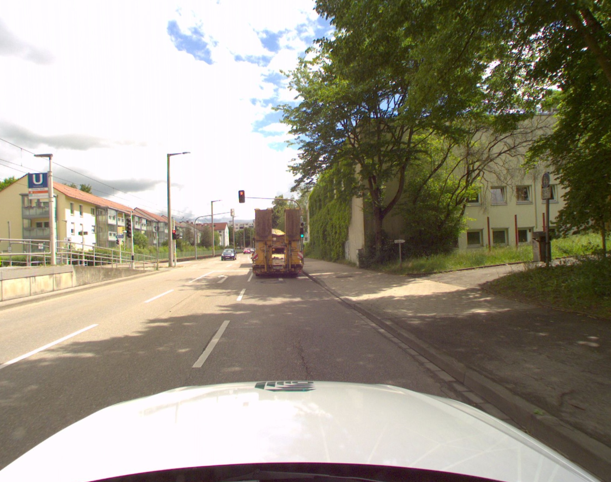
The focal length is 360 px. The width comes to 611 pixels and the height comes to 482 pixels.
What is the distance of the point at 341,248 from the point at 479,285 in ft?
57.4

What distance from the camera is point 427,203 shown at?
1843 cm

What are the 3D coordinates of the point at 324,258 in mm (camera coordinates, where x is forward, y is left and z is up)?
(34184, -1654, -1630)

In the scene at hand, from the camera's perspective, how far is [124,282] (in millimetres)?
16349

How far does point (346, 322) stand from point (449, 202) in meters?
13.1

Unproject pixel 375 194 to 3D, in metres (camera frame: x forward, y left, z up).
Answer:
(19.56, -3.63, 2.41)

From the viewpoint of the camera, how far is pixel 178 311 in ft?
28.6

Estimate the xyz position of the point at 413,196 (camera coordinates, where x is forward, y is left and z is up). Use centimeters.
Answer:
(1974, -567, 232)

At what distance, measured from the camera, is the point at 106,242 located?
53235 mm

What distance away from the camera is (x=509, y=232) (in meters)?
21.9

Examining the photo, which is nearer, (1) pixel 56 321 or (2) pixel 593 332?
(2) pixel 593 332

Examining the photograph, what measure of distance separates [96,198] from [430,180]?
201 feet

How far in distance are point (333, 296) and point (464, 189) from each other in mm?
10251

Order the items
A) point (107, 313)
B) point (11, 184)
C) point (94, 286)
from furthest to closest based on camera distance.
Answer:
point (11, 184) → point (94, 286) → point (107, 313)

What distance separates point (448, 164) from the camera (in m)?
21.5

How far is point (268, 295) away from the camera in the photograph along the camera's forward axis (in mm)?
11584

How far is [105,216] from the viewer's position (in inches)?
2104

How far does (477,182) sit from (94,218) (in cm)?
5343

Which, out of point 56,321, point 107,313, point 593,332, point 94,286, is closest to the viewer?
point 593,332

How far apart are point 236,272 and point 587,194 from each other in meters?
17.7

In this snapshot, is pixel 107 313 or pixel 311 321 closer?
pixel 311 321

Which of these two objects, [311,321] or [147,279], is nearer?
[311,321]

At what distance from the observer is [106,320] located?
749 centimetres
